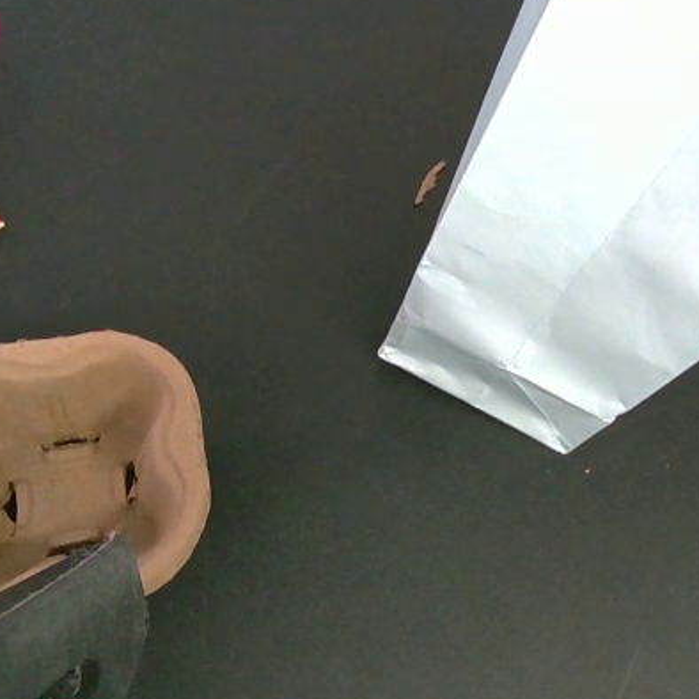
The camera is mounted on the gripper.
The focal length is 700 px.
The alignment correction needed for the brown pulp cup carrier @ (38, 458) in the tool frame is 17.4 cm to the left and 9.2 cm down.
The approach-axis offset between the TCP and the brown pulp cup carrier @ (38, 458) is 16.0 cm.
